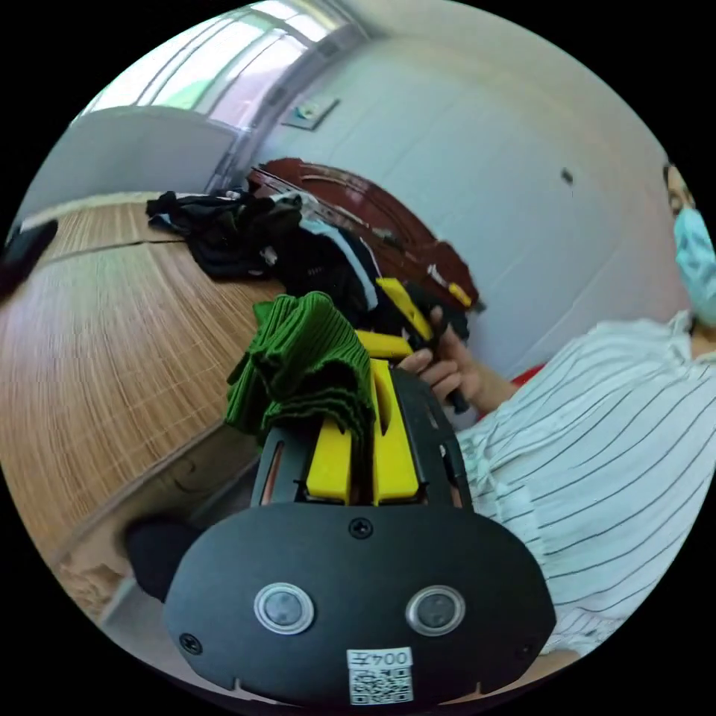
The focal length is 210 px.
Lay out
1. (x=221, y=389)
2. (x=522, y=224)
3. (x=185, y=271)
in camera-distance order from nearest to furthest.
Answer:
1. (x=221, y=389)
2. (x=185, y=271)
3. (x=522, y=224)

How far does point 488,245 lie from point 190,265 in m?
2.012

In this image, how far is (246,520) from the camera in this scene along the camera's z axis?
0.044 m

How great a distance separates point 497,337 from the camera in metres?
1.669

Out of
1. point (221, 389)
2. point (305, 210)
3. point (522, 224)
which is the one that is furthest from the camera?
point (522, 224)

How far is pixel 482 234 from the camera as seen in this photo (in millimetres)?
1400

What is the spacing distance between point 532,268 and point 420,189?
1192mm

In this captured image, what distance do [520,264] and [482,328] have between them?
2.242ft

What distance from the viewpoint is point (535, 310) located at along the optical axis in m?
1.440

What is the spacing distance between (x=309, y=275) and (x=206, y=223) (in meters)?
0.581

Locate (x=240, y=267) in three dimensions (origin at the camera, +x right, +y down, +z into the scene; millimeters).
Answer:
(-484, -392, 699)

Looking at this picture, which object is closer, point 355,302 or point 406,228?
point 355,302

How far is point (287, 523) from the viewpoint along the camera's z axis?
0.046 m

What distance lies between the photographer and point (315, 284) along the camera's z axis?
0.936 meters

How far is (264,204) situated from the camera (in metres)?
0.665

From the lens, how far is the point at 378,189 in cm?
149.7

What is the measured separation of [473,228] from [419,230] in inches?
18.88

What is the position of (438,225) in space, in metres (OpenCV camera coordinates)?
(0.658, -1.215, 1.513)

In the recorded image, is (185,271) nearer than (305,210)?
Yes

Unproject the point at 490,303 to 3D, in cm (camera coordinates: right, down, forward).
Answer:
(112.6, -54.5, 159.9)

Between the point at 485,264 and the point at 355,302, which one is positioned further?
the point at 485,264

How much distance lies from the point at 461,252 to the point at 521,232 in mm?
595

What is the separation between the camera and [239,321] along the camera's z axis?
1.780 ft
